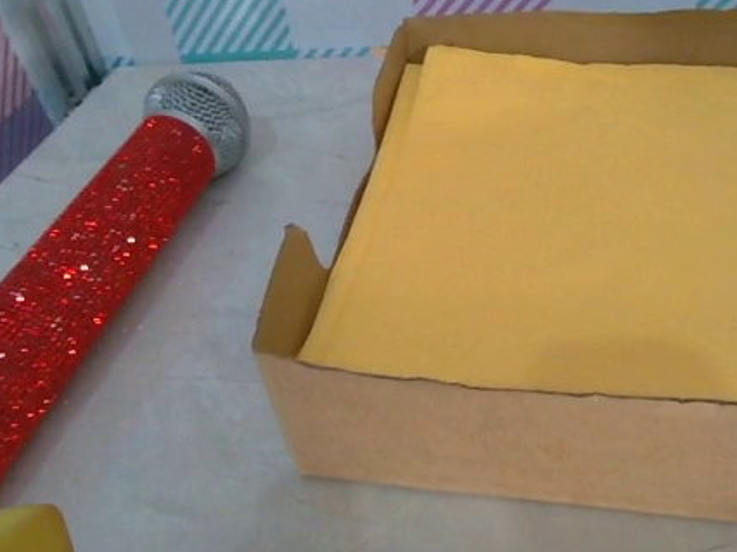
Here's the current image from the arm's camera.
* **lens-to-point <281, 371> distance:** 170 millimetres
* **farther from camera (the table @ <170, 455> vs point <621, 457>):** the table @ <170, 455>
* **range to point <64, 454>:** 228 millimetres
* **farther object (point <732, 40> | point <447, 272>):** point <732, 40>
